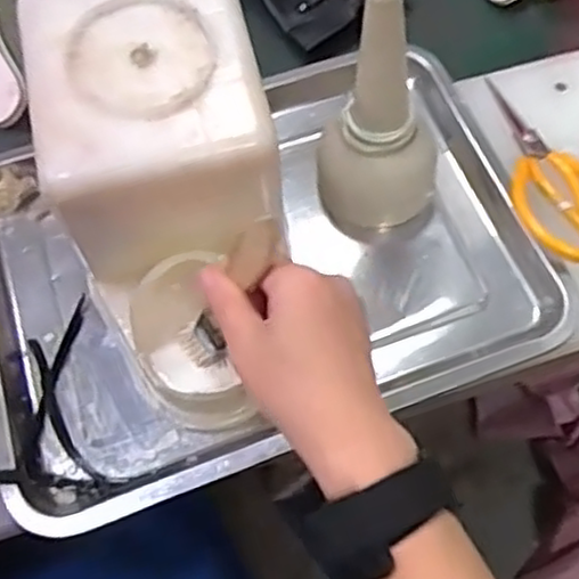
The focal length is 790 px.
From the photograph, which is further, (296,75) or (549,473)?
(549,473)

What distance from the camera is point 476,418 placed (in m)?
1.284

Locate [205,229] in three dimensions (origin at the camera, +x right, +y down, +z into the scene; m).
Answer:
(-0.050, -0.036, 0.475)

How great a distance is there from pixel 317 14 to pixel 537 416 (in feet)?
2.406

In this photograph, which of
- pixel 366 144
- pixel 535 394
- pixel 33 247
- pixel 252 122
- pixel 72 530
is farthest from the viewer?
pixel 535 394

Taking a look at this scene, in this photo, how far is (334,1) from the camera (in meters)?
0.721

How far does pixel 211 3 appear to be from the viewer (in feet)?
1.488

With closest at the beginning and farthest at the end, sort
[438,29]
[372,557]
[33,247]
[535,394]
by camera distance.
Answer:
[372,557], [33,247], [438,29], [535,394]

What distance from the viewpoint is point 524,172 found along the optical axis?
1.898 feet

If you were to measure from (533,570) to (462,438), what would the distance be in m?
0.226

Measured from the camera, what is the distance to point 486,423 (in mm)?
1248

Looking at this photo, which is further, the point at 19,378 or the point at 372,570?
the point at 19,378

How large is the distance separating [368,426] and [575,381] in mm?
879

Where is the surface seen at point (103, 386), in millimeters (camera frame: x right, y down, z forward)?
(-125, 65, 546)

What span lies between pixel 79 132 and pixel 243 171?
9.0 centimetres

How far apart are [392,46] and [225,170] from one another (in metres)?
0.132

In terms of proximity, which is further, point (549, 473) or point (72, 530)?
point (549, 473)

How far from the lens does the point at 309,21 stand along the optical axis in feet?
2.364

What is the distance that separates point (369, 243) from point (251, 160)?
0.633 ft

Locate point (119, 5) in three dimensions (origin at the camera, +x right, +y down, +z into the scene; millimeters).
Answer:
(-99, -166, 457)

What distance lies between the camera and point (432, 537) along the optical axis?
1.075 feet

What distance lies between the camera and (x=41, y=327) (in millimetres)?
561

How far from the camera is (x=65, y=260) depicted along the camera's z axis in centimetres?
58.2
